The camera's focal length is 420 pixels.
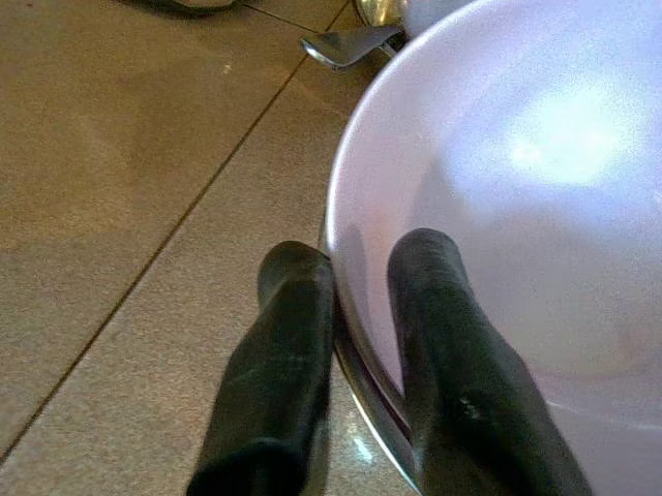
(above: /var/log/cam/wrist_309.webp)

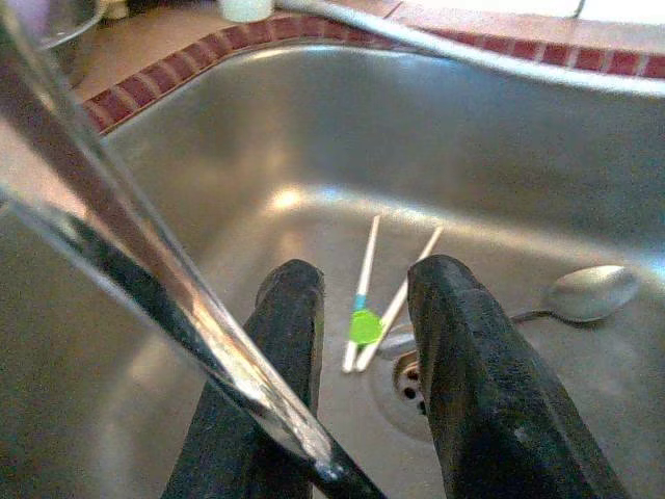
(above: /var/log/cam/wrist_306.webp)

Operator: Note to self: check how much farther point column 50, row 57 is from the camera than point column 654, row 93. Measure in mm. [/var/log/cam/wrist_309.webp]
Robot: Point column 50, row 57 sits 70 millimeters further back.
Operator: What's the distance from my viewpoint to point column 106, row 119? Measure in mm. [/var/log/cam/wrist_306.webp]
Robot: Close to 218 millimeters.
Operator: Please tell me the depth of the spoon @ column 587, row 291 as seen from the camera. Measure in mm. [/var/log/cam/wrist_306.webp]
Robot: Roughly 313 millimeters from the viewpoint.
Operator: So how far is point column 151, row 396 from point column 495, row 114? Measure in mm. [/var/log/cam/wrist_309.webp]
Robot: About 143 millimeters, straight-line.
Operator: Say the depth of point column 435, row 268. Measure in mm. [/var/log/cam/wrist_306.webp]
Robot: Estimated at 88 millimeters.
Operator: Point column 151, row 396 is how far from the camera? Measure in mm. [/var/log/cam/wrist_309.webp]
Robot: Maybe 128 millimeters.
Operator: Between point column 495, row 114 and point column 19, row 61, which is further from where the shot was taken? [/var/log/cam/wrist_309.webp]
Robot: Point column 19, row 61 is more distant.
